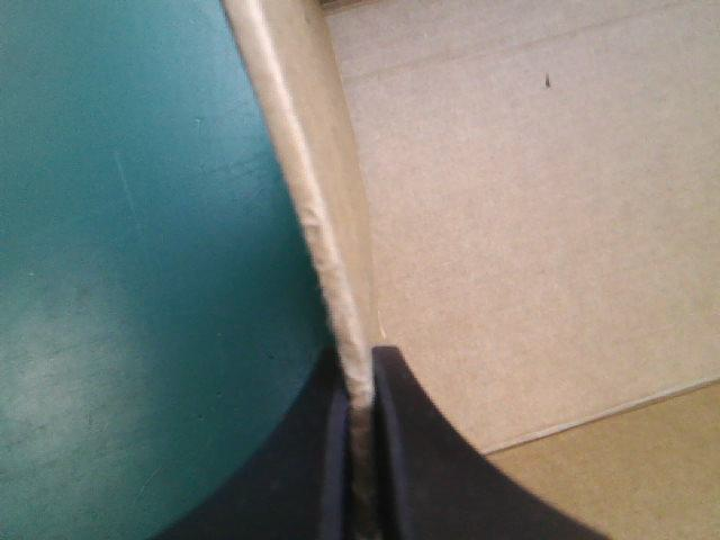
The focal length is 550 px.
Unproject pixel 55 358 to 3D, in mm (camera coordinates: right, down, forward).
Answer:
(-140, 54, 263)

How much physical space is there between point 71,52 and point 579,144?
242 mm

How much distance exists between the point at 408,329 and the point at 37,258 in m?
0.18

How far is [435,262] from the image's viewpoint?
0.834 feet

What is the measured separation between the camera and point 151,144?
0.27 meters

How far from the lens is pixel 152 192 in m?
0.27

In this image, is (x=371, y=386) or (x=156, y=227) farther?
(x=156, y=227)

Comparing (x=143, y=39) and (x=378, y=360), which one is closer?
(x=378, y=360)

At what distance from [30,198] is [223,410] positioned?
135 mm

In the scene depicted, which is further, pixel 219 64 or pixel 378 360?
pixel 219 64

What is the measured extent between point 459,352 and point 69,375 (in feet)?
0.60

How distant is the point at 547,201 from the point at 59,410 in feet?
0.81

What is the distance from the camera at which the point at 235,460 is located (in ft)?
0.90

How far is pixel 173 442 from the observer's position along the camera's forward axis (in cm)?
27.1

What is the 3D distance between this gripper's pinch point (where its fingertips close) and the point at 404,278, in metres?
0.14

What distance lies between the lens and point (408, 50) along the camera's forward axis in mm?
249

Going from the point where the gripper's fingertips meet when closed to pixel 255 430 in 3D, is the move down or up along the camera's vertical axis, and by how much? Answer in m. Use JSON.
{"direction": "down", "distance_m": 0.061}

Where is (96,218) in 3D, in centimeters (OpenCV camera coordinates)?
(-12.3, -1.1, 26.5)

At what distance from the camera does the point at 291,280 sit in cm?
27.7

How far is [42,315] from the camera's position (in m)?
0.26

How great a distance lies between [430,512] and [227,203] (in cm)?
22.7

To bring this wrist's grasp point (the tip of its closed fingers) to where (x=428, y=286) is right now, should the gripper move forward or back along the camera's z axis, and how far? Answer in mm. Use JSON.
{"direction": "forward", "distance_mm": 134}

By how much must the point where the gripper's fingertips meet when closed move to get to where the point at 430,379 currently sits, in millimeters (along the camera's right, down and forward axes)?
(33, 32, 135)

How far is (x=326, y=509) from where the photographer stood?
64mm

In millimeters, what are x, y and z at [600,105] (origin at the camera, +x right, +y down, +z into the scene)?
(114, -64, 261)
